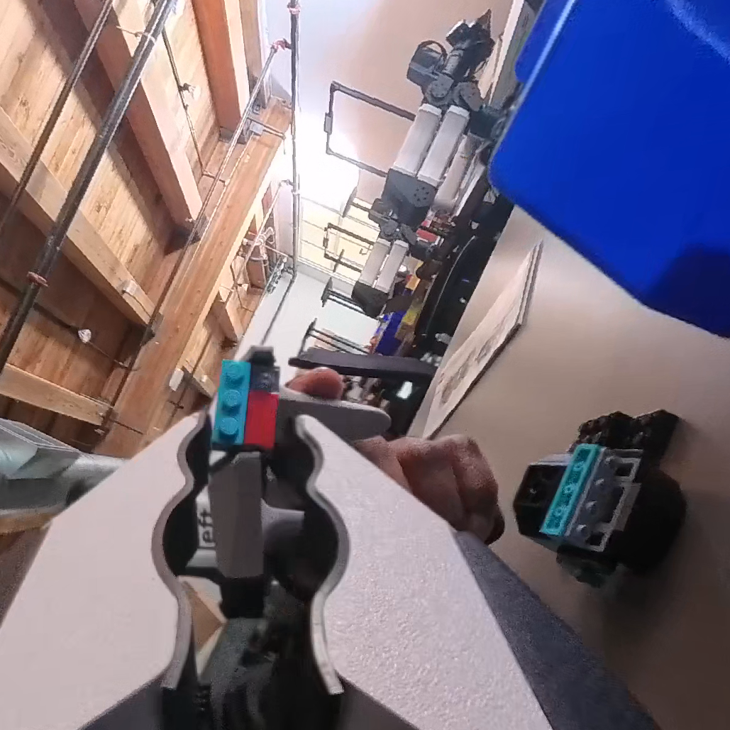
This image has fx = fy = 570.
So is point (x=149, y=531) further from the camera than 100mm, would you say? Answer: no
When you look at this photo, can you tell me which of the two, point (x=514, y=465) or the small brick block at pixel (x=235, y=404), is positioned farther away from the camera that took it? Answer: point (x=514, y=465)
I'd like the distance from the camera to the blue bin at pixel (x=723, y=102). Answer: 148mm
distance from camera to point (x=589, y=643)? Answer: 199mm
